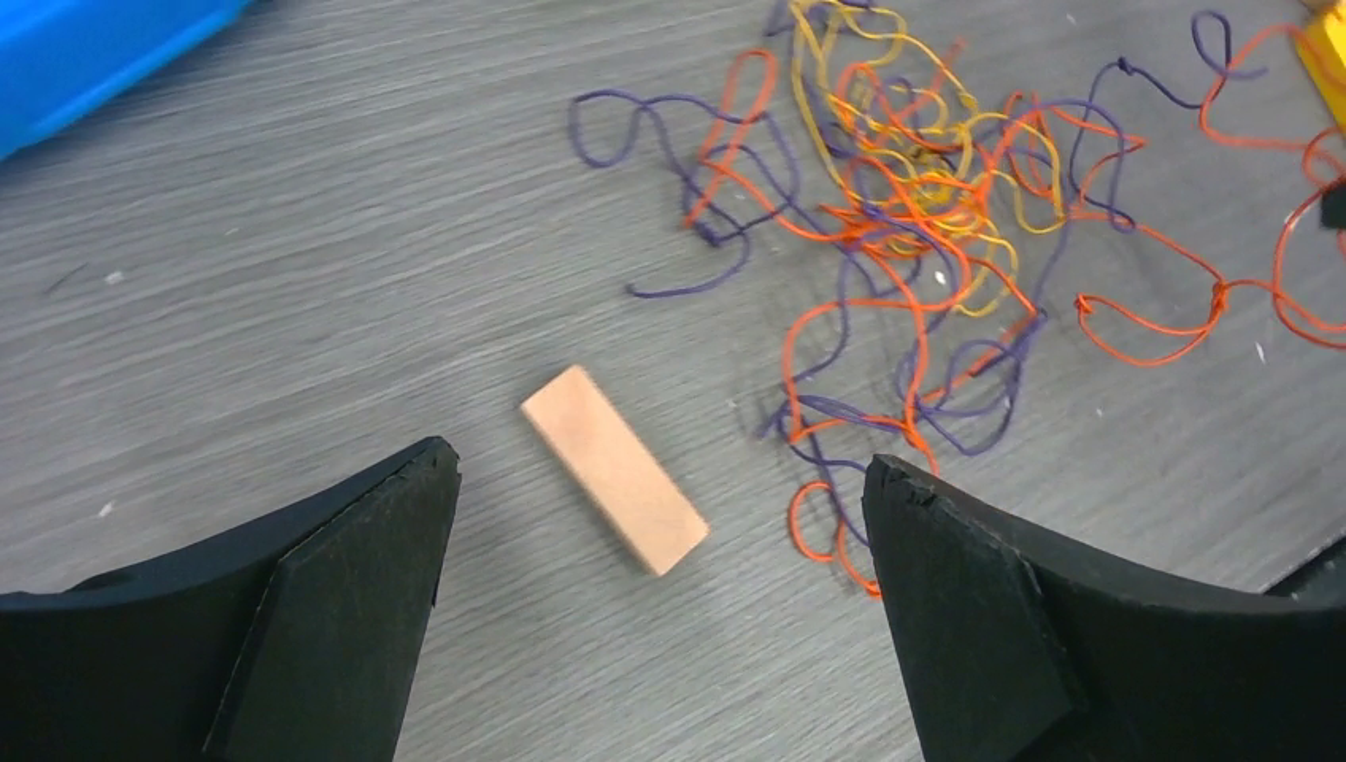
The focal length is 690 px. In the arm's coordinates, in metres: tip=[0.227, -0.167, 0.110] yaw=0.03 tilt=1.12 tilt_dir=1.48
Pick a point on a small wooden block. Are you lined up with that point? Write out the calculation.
Small wooden block: at (581, 427)
Spot straight below the gripper: (597, 493)
Gap right in the image ~ -0.006 m
Gap up in the image ~ 0.022 m
Image right, in the arm's axes = (cos(yaw), sin(yaw)) = (cos(0.03), sin(0.03)) = (1.000, 0.030)
Image up, in the arm's axes = (-sin(yaw), cos(yaw)) = (-0.030, 1.000)
Move = gap right * image right + gap up * image up = -0.006 * (1.000, 0.030) + 0.022 * (-0.030, 1.000) = (-0.007, 0.022) m
Goal = tip + move = (0.227, -0.167) + (-0.007, 0.022) = (0.220, -0.145) m
Length of the move = sqrt((-0.007)**2 + 0.022**2) = 0.023 m
Lined up (within 0.02 m)? 0.023 >= 0.02, so no
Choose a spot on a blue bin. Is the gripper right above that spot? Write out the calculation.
Blue bin: at (81, 46)
Spot straight below the gripper: (597, 493)
Gap right in the image ~ -0.153 m
Gap up in the image ~ 0.118 m
Image right, in the arm's axes = (cos(yaw), sin(yaw)) = (cos(0.03), sin(0.03)) = (1.000, 0.030)
Image up, in the arm's axes = (-sin(yaw), cos(yaw)) = (-0.030, 1.000)
Move = gap right * image right + gap up * image up = -0.153 * (1.000, 0.030) + 0.118 * (-0.030, 1.000) = (-0.157, 0.113) m
Goal = tip + move = (0.227, -0.167) + (-0.157, 0.113) = (0.070, -0.054) m
Length of the move = sqrt((-0.157)**2 + 0.113**2) = 0.193 m
Lined up (within 0.02 m)? 0.193 >= 0.02, so no
